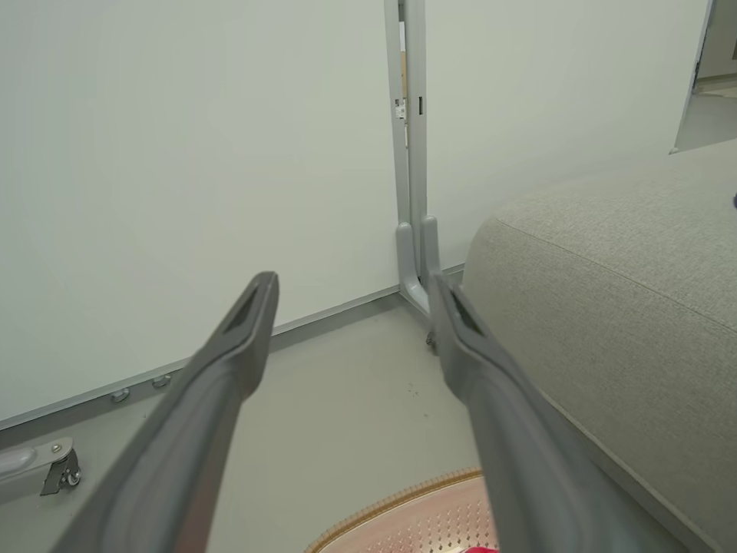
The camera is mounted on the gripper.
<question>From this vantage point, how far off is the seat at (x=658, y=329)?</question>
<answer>That's 0.405 m.</answer>
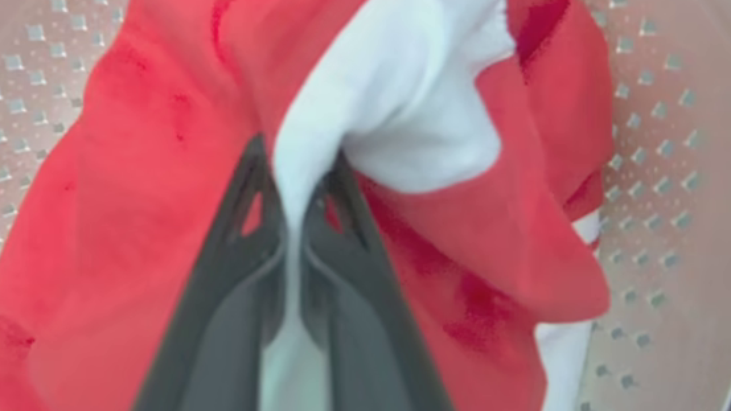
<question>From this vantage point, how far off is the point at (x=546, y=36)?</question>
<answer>That's 0.218 m.</answer>
